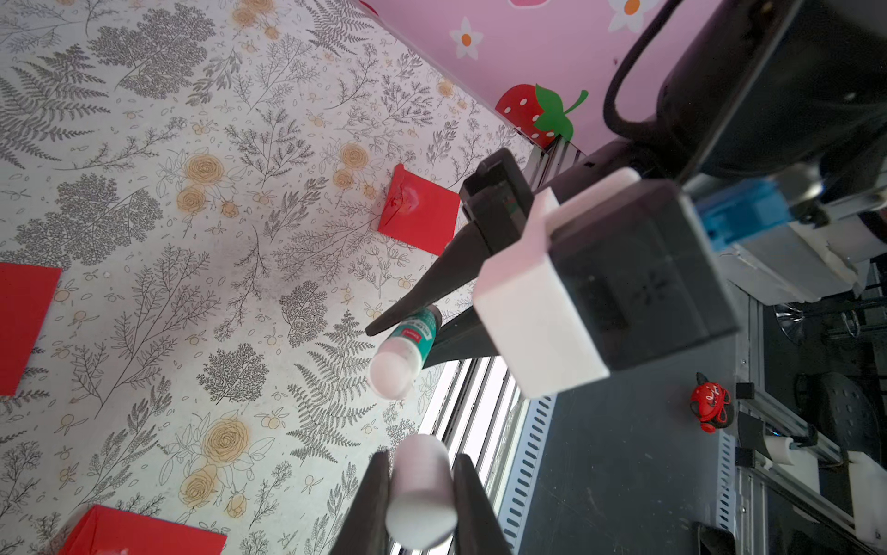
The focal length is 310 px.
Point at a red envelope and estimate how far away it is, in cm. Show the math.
Position in the image: (420, 212)
Endpoints: (407, 243), (431, 182)
Apparent size = sqrt((431 - 407)^2 + (243 - 182)^2) = 66 px
Physical size ≈ 9.3 cm
Depth = focal length * physical size / apparent size = 310 * 9.3 / 66 = 43.7 cm
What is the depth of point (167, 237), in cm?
31.5
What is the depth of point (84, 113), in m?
0.32
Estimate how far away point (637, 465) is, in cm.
44.1
